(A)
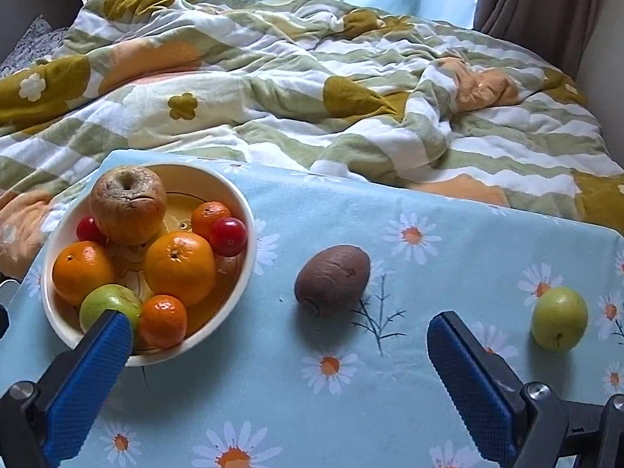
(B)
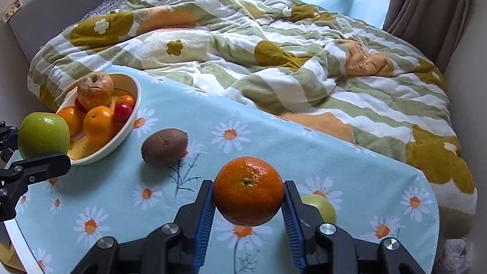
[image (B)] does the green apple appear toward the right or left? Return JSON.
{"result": "right"}
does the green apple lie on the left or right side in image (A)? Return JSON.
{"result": "right"}
